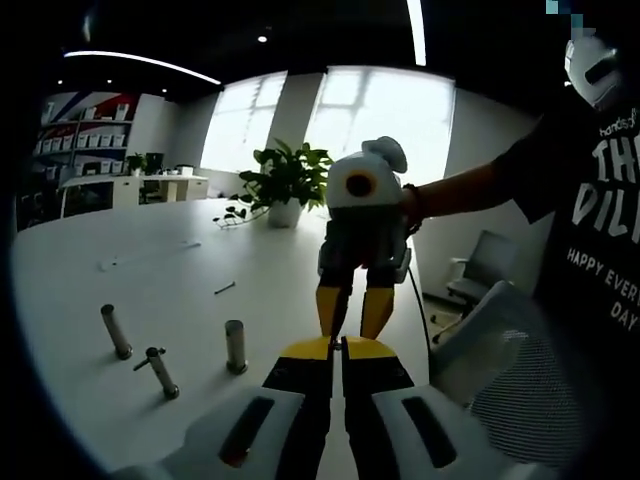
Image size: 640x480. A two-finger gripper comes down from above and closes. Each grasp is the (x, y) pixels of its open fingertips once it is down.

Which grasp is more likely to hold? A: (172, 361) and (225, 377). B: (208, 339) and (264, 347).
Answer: B

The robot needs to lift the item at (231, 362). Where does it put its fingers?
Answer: [[214, 339], [259, 349]]

